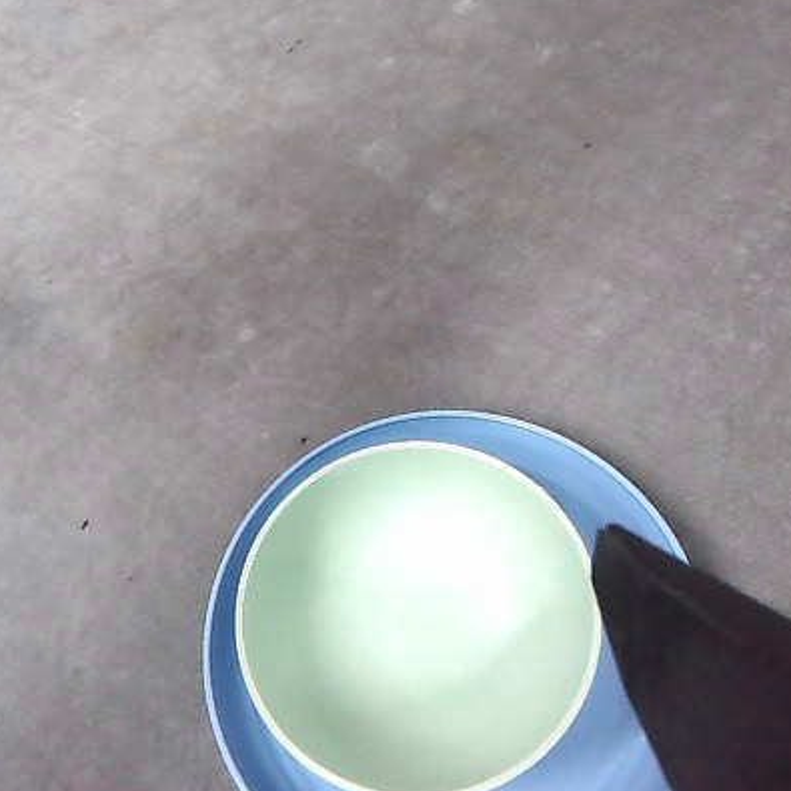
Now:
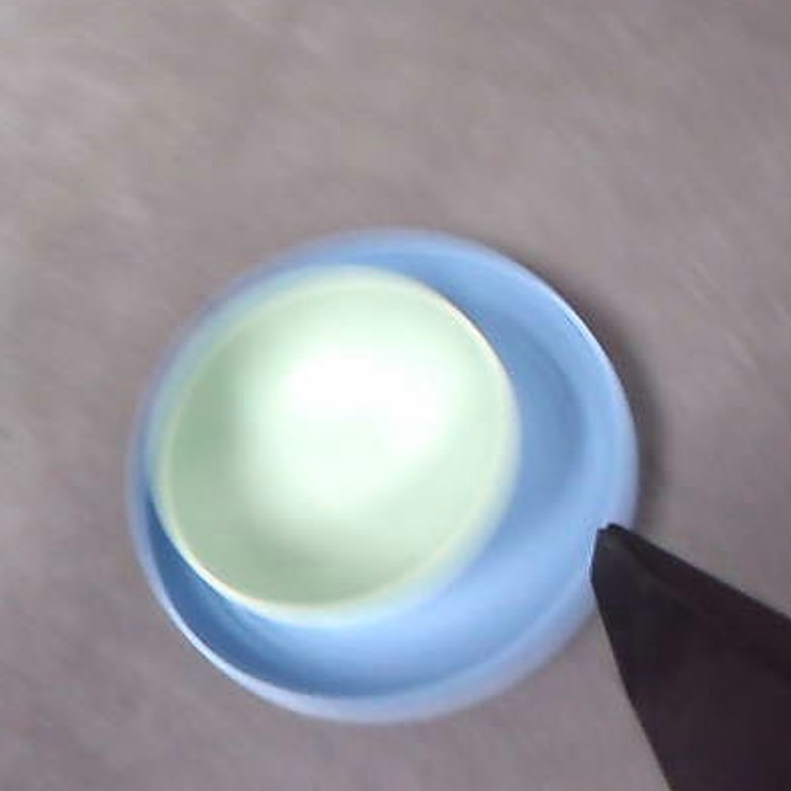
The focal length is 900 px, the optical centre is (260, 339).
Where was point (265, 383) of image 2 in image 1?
[348, 529]
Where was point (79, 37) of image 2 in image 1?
[220, 156]
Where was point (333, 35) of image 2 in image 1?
[463, 199]
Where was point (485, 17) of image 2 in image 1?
[615, 211]
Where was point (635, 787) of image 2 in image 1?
out of view
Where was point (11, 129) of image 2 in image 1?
[141, 230]
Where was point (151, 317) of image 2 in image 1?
[244, 438]
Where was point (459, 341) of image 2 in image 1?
[550, 530]
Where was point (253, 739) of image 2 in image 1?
out of view
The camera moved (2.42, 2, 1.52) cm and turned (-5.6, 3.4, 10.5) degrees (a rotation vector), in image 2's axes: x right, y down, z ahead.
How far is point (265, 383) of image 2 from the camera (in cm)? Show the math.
In image 1: (348, 529)
Lens distortion: small
Corrected for the turn = (348, 529) rotated by (5.6, -3.4, -10.5) degrees = (318, 425)
Disparity in x = 318 − 265 = 53 px
Pixels from centre = 318 − 260 = 58 px
Depth = (focal length × move right − pixels from centre × move ahead) ÷ disparity = (900 × 2.42 − 58 × 1.52) ÷ 53 = (2178 − 88.16) ÷ 53 = 2089.84 ÷ 53 = 39.4 cm
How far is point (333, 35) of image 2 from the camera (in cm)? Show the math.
In image 1: (463, 199)
Lens distortion: small
Corrected for the turn = (463, 199) rotated by (5.6, -3.4, -10.5) degrees = (374, 79)
Disparity in y = 79 − 35 = 44 px
Pixels from centre = 79 − 339 = -260 px
Depth = (focal length × move down − pixels from centre × move ahead) ÷ disparity = (900 × 2 − (-260) × 1.52) ÷ 44 = (1800 − (-395.2)) ÷ 44 = 2195.2 ÷ 44 = 49.9 cm
